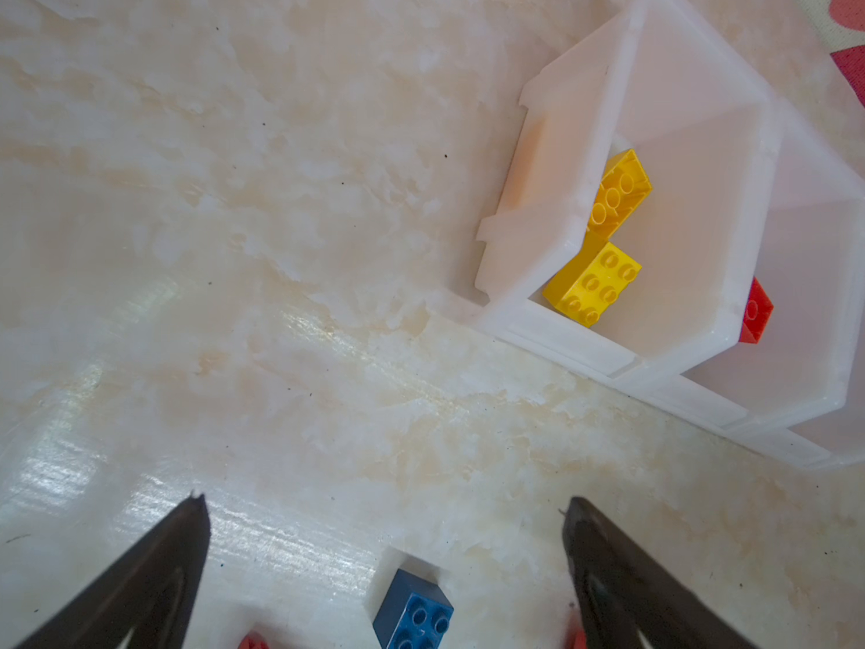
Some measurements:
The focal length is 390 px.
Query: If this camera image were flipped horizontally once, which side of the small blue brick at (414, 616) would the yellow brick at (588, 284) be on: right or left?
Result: Left.
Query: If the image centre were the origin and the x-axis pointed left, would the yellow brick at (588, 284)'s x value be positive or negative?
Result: Negative.
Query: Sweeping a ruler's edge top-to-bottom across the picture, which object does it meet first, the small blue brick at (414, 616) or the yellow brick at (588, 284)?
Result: The yellow brick.
